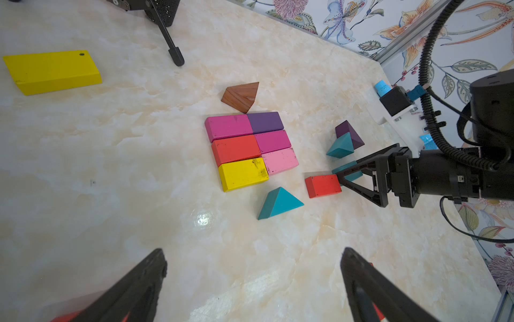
Relative to the gripper, the yellow brick located at x=41, y=73 is on the left.
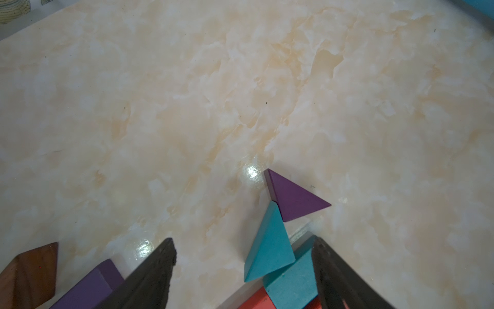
Relative to the gripper, the teal triangle located at x=270, y=255 is on the right.
